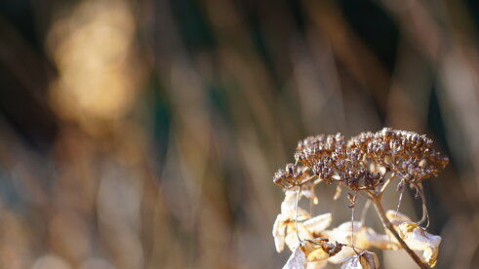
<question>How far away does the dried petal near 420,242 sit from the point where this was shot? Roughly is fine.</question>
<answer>About 46 cm.</answer>
